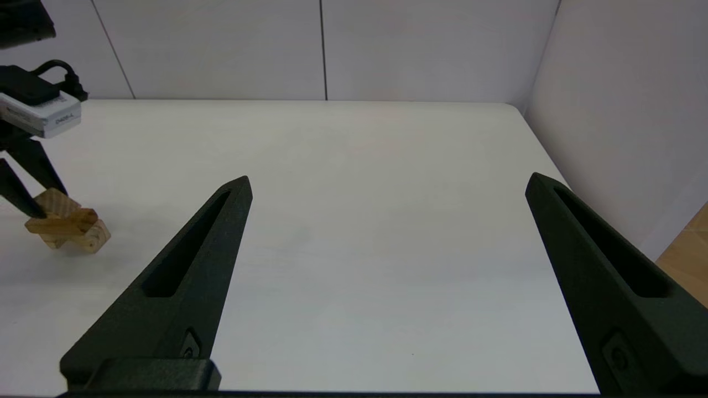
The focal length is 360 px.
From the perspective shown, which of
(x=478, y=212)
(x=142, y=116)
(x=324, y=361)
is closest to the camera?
(x=324, y=361)

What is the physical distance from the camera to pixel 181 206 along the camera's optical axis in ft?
1.49

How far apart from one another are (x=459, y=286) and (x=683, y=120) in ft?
0.86

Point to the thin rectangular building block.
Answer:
[62, 224]

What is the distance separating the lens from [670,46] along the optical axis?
35.6 cm

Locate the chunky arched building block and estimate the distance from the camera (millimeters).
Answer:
(93, 240), 387 millimeters

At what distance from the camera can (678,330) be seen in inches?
2.68

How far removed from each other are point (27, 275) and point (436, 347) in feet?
1.38

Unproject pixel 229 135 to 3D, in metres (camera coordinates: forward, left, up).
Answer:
(0.597, 0.211, 0.110)

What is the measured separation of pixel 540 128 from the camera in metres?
0.62

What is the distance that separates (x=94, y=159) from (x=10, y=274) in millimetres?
230

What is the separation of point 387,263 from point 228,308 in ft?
0.53

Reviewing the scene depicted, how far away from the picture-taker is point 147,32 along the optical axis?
0.63m

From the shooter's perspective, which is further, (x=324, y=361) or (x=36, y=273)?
(x=36, y=273)

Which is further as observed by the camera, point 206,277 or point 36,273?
point 36,273

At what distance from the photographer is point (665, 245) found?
36.0cm

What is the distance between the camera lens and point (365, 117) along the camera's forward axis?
2.104ft

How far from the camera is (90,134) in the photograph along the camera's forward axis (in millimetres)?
609

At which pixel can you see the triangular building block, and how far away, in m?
(55, 202), 0.366 m

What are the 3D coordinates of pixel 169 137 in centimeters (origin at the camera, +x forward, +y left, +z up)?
(59.8, 31.3, 10.7)
